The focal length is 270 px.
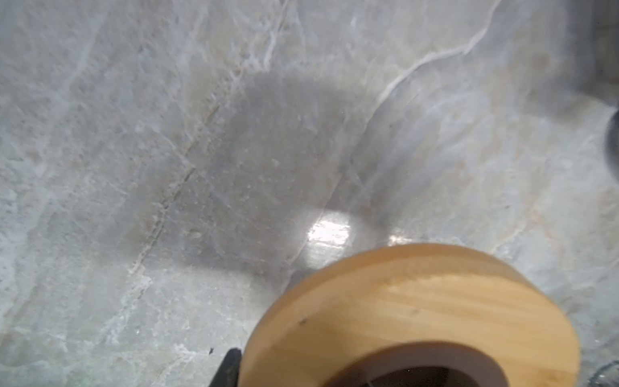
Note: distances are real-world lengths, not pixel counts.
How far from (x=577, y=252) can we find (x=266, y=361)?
0.600 ft

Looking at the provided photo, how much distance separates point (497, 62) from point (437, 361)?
0.361 ft

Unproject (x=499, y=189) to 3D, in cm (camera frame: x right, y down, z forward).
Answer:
(9.1, -0.1, 13.5)

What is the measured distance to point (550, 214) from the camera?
0.477 feet

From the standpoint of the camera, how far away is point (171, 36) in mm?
94

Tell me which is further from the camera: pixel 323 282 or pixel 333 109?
pixel 333 109

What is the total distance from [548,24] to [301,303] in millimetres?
139

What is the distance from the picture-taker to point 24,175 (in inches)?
3.85

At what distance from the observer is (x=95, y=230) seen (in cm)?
10.8

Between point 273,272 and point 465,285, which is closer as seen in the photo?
point 465,285

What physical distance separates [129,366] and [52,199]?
0.289 feet

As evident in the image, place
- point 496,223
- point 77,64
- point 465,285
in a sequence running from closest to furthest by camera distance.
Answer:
point 465,285
point 77,64
point 496,223

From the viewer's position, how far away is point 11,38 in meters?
0.086

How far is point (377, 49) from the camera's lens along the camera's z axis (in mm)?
107

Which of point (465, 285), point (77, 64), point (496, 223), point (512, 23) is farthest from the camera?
point (496, 223)

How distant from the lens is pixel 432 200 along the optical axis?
131 mm

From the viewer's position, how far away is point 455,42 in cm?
11.1

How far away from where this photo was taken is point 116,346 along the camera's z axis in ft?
0.415

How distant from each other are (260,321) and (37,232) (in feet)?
0.352

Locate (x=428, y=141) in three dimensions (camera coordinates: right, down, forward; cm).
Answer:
(5.1, -2.1, 12.2)

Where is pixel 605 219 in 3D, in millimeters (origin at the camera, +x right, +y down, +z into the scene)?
(156, 14, 152)

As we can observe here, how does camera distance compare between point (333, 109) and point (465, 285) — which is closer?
point (465, 285)

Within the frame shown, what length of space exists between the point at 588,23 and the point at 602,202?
0.276 ft
